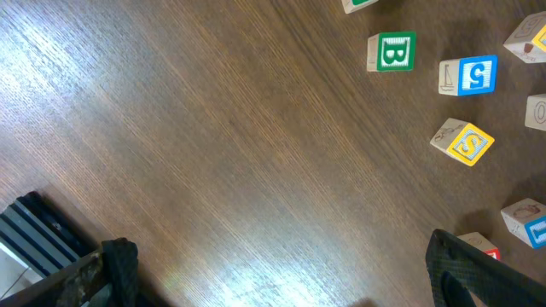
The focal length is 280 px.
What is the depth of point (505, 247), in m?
0.30
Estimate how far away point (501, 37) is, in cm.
24.8
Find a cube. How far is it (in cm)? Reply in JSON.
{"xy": [524, 214], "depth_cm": 27.2}
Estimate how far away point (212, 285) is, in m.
0.33
